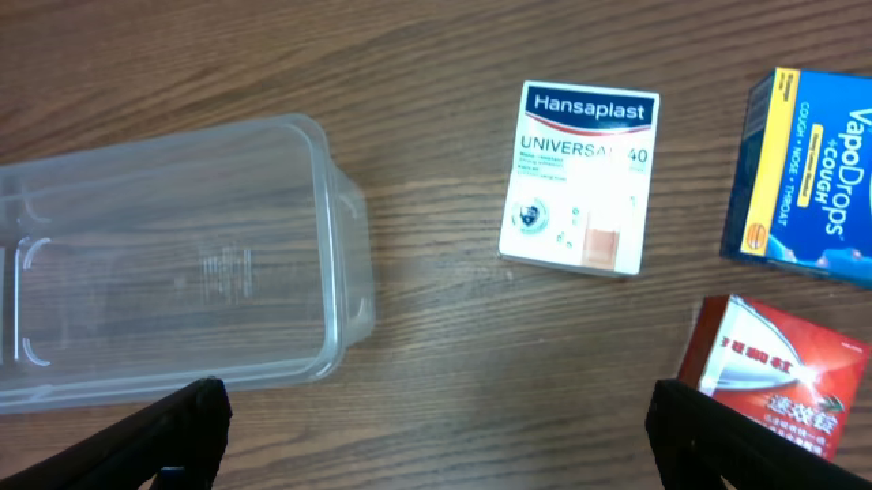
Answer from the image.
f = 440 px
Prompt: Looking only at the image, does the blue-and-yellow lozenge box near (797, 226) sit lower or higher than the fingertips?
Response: higher

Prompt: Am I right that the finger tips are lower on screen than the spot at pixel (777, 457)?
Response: no

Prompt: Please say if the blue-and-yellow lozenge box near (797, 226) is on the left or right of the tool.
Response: right

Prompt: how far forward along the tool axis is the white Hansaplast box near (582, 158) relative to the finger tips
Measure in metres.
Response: 0.185 metres

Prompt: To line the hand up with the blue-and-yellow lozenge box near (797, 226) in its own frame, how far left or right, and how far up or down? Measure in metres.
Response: right 0.201 metres, then down 0.021 metres

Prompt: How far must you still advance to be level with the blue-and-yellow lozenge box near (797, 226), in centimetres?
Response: 15.4 centimetres

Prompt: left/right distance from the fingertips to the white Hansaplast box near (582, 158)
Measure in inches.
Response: right 3.4 inches

